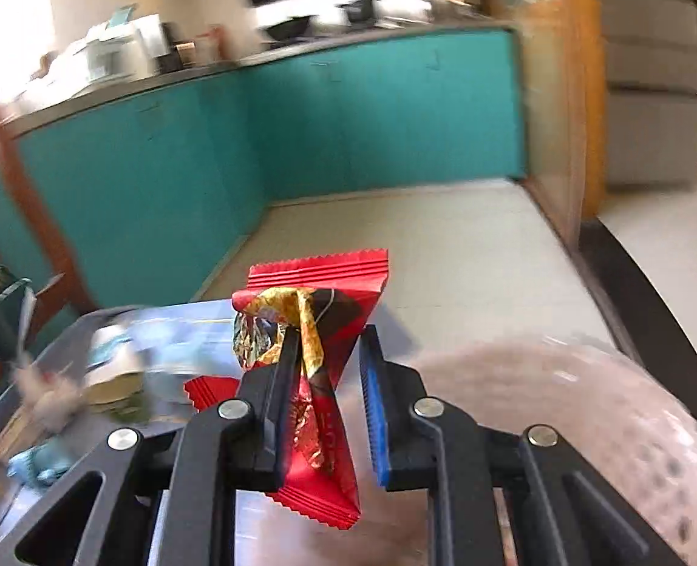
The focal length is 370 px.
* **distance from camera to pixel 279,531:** 17.6 cm
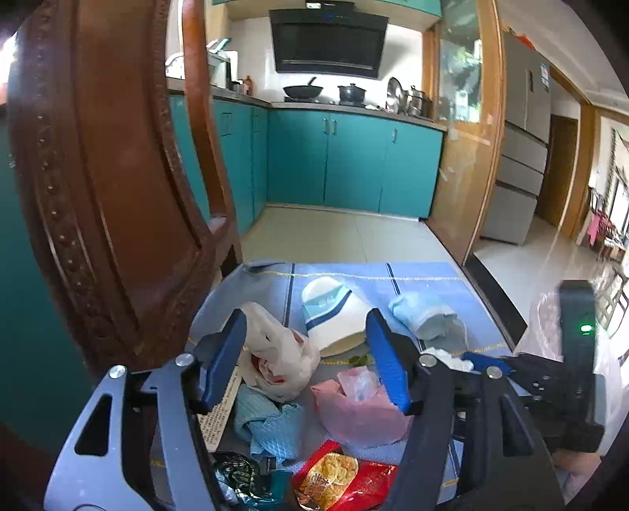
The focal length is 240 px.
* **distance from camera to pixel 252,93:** 178.2 cm
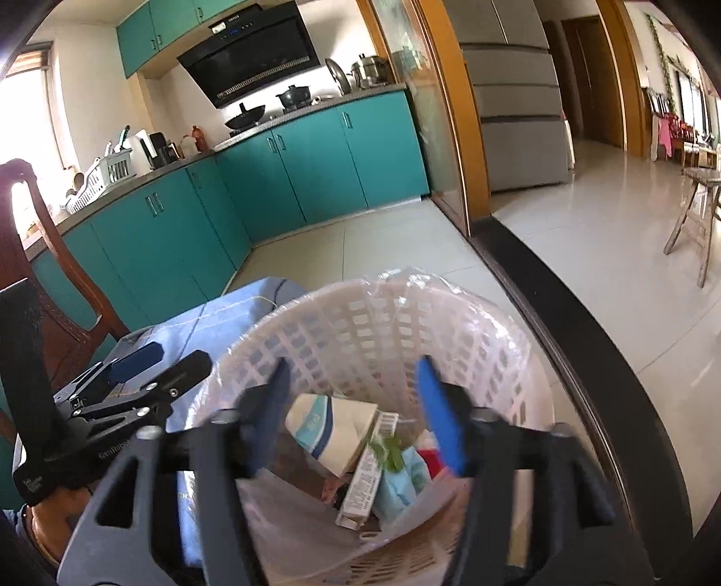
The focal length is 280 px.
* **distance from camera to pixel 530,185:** 149.2 cm
